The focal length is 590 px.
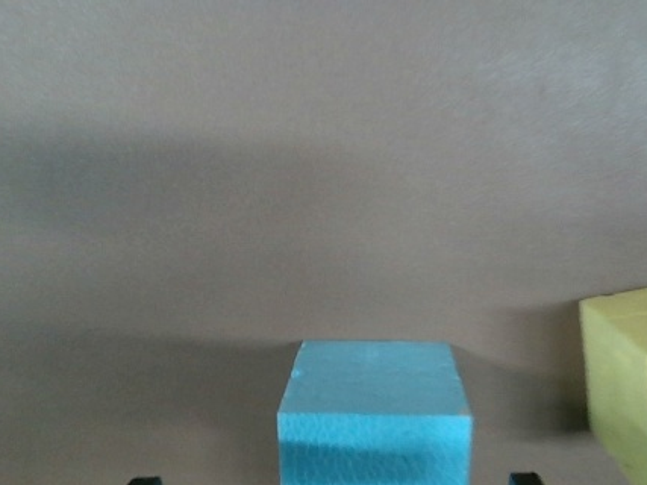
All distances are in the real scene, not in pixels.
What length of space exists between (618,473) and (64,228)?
24.5 centimetres

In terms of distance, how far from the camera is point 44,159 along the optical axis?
0.742ft

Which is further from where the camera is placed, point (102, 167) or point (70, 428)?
point (70, 428)

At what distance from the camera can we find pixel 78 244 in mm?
232

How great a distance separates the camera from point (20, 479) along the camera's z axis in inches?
9.92

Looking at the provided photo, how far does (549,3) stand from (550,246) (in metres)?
0.087

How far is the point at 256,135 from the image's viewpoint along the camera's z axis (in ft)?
0.721

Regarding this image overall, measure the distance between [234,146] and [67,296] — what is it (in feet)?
0.290

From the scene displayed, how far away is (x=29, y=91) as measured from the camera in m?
0.222

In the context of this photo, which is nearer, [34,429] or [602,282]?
[602,282]

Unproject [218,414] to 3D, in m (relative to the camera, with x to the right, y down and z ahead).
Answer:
(-0.042, 0.071, 0.242)

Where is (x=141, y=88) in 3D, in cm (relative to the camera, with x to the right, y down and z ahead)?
(-6.5, -5.5, 22.0)

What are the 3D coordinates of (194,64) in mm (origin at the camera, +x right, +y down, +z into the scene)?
(-45, -63, 217)

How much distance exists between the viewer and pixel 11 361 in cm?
24.2

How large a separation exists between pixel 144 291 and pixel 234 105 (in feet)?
0.261

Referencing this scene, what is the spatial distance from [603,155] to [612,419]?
0.321 feet

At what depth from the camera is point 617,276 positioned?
0.717 ft

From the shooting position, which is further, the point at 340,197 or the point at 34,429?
the point at 34,429

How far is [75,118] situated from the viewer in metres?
0.223

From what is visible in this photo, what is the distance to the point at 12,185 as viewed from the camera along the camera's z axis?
0.229m

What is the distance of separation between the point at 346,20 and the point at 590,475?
0.207 m
